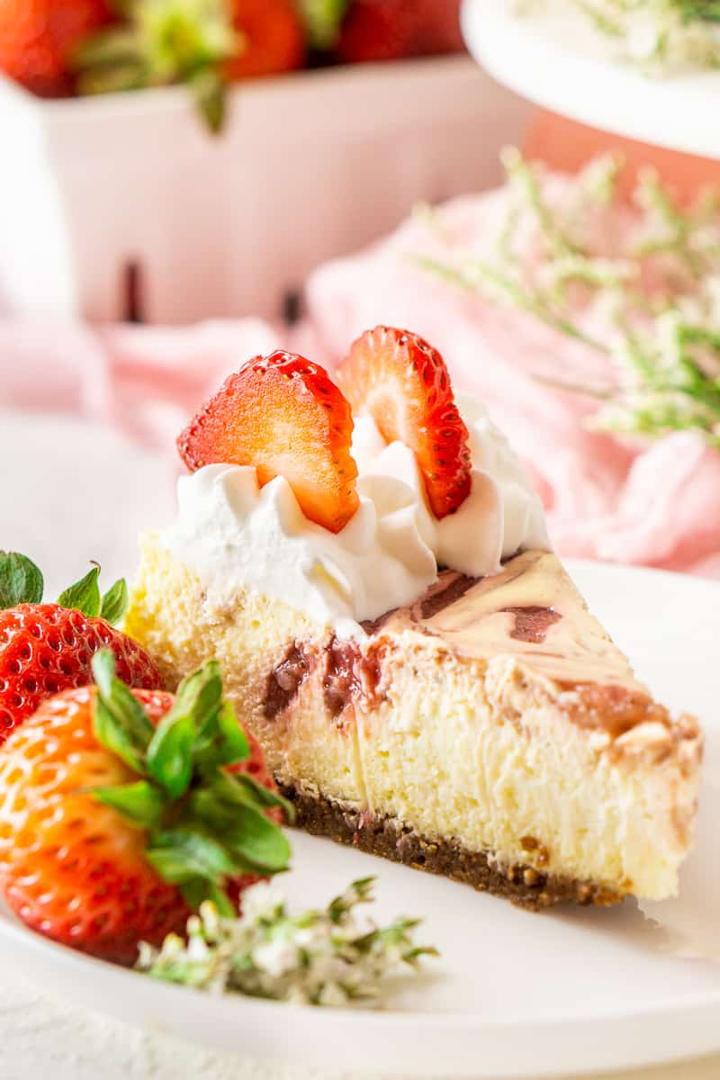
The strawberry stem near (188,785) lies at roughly 34.2 cm from the camera.
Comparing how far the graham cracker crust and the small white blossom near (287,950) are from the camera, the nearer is the small white blossom.
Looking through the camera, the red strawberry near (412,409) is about 40.8 cm away.
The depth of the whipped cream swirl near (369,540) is 39.9 cm.
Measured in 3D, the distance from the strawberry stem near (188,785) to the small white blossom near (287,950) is 2.9 cm.
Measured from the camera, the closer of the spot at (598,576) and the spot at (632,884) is the spot at (632,884).
